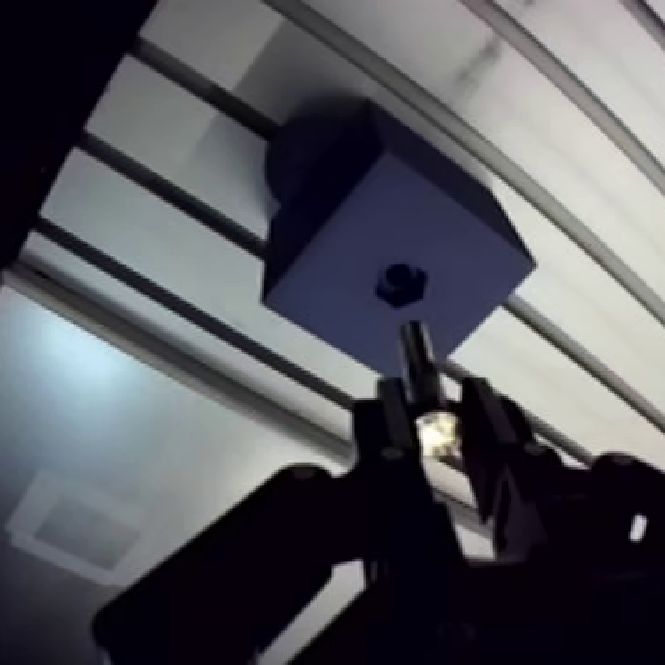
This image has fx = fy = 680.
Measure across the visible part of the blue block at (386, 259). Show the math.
Actual size ~ 8.7 cm
Edges: (327, 339), (455, 166)
Size in the image = sqrt((455 - 327)**2 + (339 - 166)**2) = 215 px
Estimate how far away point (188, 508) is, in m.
0.404
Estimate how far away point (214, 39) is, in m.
0.261
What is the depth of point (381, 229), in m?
0.235
